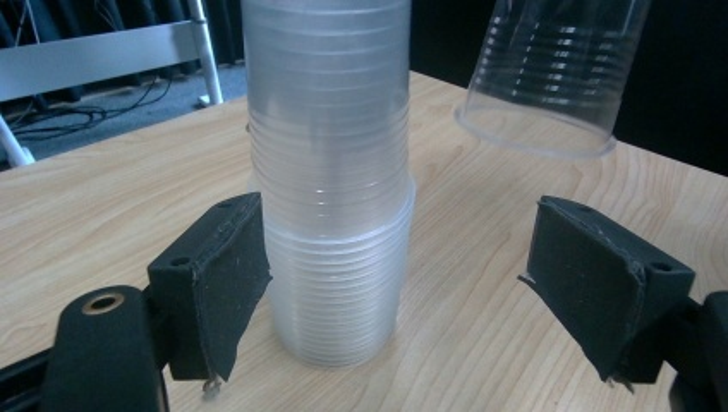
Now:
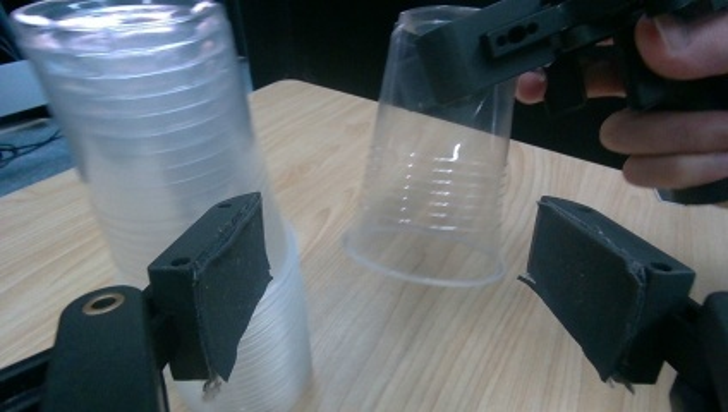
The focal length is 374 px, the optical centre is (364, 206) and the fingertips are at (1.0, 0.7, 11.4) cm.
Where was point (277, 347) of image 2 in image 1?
[367, 301]
